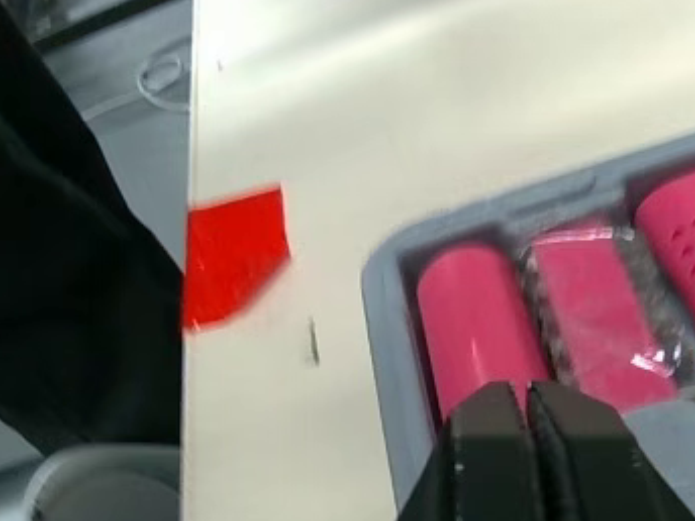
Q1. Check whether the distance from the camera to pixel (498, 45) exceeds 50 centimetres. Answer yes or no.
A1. No

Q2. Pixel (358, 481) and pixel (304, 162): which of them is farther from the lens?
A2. pixel (304, 162)

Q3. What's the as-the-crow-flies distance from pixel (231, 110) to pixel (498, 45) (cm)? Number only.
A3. 8.4

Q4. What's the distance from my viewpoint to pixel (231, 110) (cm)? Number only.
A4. 25.5

